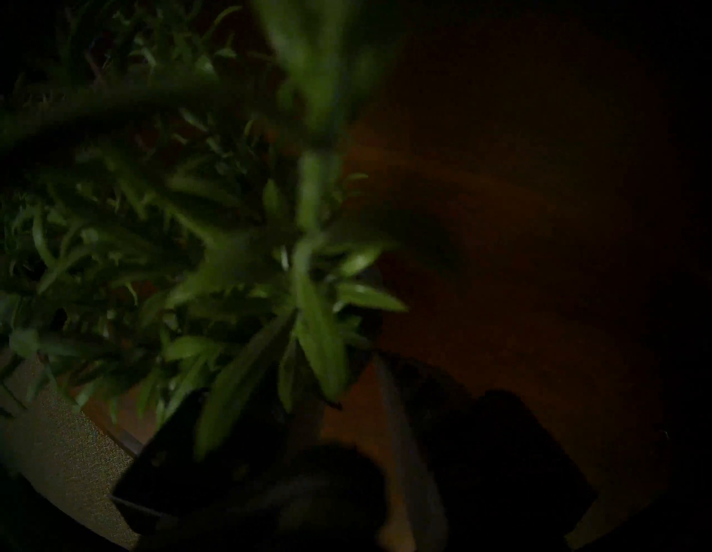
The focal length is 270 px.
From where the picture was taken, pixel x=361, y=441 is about 142 mm away.
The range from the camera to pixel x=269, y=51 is 191 mm.
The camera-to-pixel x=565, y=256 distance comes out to 186 mm.
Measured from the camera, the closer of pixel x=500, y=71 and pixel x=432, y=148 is pixel x=500, y=71.
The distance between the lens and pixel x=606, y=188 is 178 mm.
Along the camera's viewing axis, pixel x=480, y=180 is 221 mm out.
